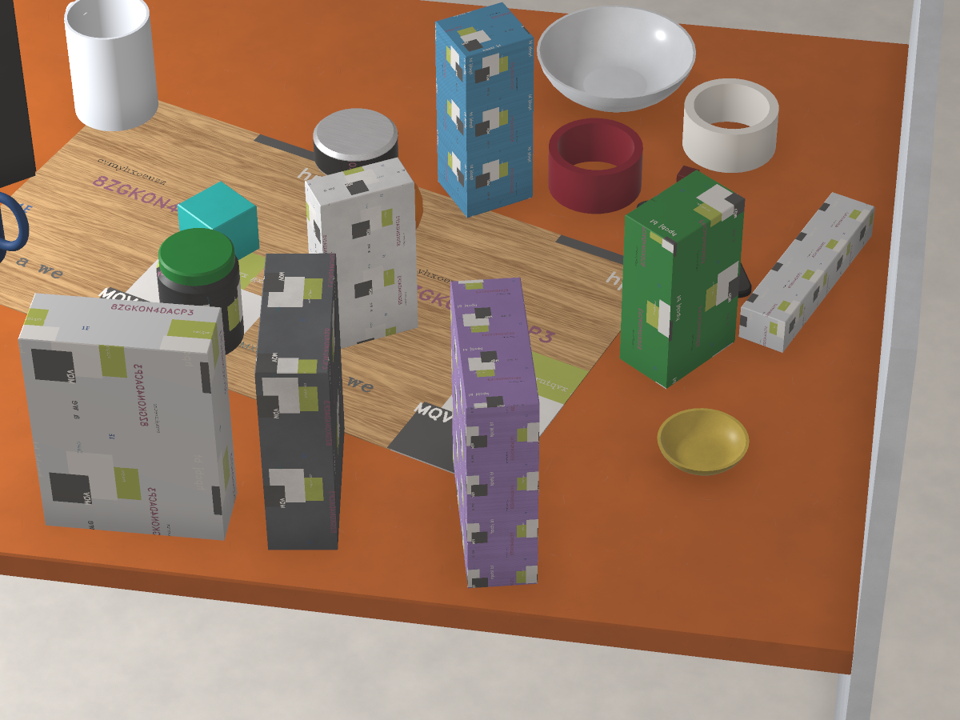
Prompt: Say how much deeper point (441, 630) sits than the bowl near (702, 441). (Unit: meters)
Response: ~0.91 m.

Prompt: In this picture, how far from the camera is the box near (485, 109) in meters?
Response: ~2.75 m.

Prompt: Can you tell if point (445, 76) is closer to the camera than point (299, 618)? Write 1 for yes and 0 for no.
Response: 1

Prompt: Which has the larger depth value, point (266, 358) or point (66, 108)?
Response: Point (66, 108).

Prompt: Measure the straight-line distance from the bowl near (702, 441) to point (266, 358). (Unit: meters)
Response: ~0.44 m.

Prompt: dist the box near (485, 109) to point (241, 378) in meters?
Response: ~0.36 m.

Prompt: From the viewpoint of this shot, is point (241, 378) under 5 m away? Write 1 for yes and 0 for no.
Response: 1

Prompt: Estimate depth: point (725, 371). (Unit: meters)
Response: ~2.66 m.

